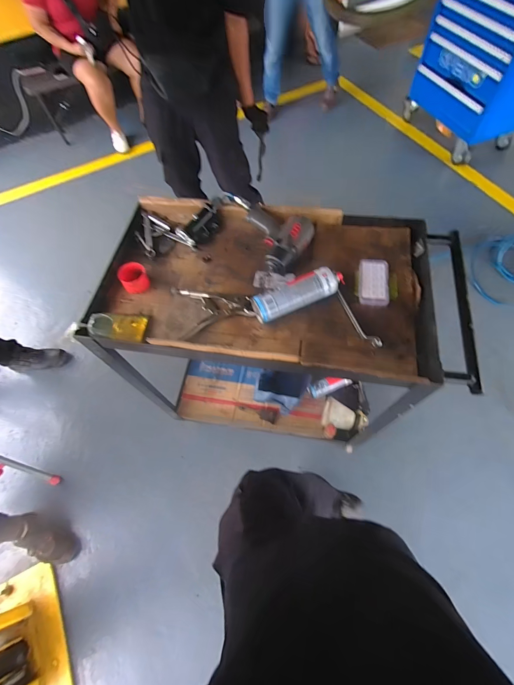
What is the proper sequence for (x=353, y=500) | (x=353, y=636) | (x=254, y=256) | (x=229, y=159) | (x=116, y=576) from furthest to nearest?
(x=229, y=159)
(x=116, y=576)
(x=353, y=500)
(x=254, y=256)
(x=353, y=636)

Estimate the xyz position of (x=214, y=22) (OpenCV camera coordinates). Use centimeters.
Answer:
(-15.5, -117.8, 114.9)

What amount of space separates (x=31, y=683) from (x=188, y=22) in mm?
2416

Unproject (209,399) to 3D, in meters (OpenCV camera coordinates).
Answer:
(-0.222, 0.268, 1.469)

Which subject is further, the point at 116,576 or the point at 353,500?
the point at 116,576

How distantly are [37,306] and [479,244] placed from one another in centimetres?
271.8

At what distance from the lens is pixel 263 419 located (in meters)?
1.397

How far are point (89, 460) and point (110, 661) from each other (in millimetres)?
743

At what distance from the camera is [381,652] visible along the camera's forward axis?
452 mm

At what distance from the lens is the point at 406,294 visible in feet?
2.465

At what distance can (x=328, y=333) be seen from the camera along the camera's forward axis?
2.367ft

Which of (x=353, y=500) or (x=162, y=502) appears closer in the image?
(x=353, y=500)

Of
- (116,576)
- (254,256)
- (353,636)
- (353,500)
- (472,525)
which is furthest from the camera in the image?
(472,525)

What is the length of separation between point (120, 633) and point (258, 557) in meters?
1.091

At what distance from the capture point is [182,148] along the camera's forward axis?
148.4 centimetres

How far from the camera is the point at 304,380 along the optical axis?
1.417 m

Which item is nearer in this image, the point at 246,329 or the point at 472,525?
the point at 246,329

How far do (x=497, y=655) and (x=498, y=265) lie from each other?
1909mm

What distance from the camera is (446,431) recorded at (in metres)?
1.694

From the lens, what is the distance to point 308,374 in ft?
4.621

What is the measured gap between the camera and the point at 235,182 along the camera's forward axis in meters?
1.520

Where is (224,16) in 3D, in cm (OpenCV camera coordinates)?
(-12.1, -122.5, 117.4)

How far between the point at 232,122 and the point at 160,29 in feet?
1.268
